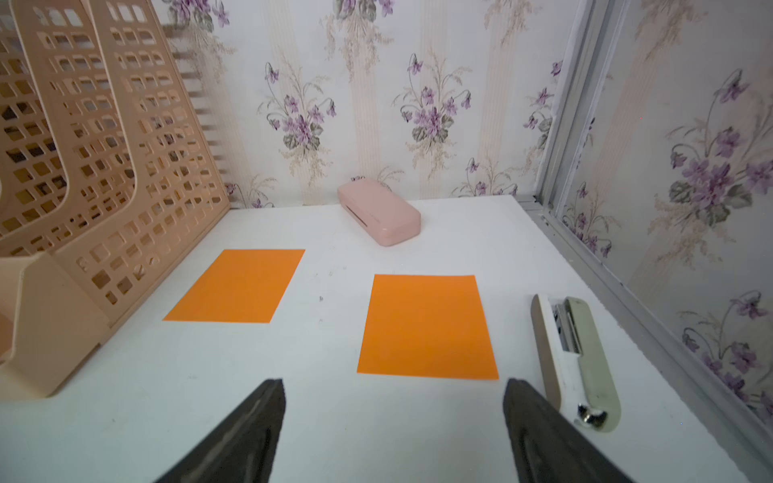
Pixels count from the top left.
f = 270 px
- Is the robot's tool lined up with the pink case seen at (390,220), allowing 0.03 m of error?
- no
- How far is the small stapler seen at (581,393) from where the fingertips are (m)?
- 0.175 m
- Need the left-right offset of the orange square paper seen at (425,337) wrt the fingertips. [m]
- 0.033 m to the right
- If we only count the gripper's forward direction, how far is the orange square paper seen at (425,337) from the fingertips (m)?
- 0.129 m
- Estimate how much forward motion is left before the fingertips draw level with the pink case. [m]
- 0.287 m
